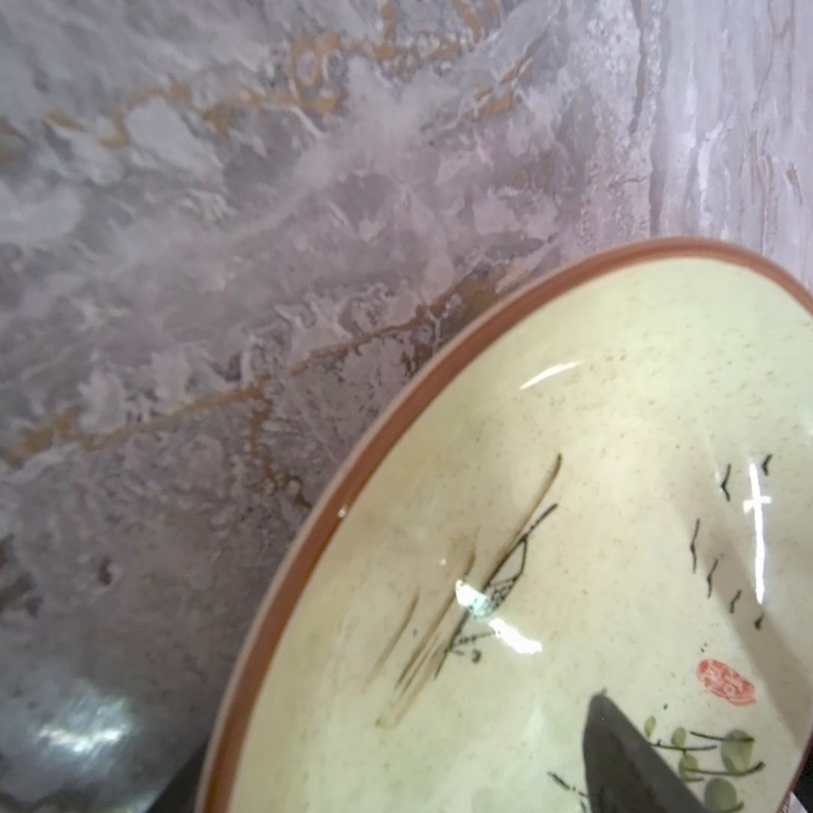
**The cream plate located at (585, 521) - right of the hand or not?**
Yes.

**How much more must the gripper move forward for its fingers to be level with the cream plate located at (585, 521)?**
44 millimeters.

